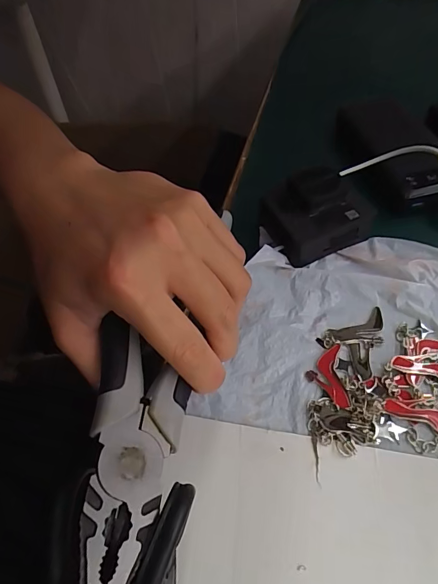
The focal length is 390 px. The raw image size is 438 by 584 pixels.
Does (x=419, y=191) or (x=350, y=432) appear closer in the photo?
(x=350, y=432)

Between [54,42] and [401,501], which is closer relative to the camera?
[401,501]

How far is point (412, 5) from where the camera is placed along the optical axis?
664 millimetres

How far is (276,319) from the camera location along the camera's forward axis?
30.2 centimetres

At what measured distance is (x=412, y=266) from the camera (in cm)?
31.2

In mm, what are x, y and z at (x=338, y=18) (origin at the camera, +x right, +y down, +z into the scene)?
(223, -511, 735)

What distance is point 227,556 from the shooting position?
21.4 cm

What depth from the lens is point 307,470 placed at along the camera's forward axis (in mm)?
243

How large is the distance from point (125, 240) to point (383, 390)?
8.01 inches

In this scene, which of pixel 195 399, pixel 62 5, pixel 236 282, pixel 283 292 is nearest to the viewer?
pixel 236 282

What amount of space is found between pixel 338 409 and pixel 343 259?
0.14 m

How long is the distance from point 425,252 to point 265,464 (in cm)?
21.3

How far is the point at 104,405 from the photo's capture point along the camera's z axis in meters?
0.16

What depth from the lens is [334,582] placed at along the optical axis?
0.692ft

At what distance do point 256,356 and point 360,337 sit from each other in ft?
0.26

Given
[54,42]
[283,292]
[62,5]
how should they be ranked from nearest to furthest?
[283,292], [62,5], [54,42]

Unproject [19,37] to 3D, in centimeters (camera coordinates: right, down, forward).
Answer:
(-39.1, -49.8, 77.0)

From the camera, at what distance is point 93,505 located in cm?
14.5

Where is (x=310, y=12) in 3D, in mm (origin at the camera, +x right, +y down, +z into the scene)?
(169, -517, 726)

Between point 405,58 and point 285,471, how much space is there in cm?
85.6

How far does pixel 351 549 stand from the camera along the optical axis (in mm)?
220

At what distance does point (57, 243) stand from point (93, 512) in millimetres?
110

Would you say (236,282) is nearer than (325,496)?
Yes
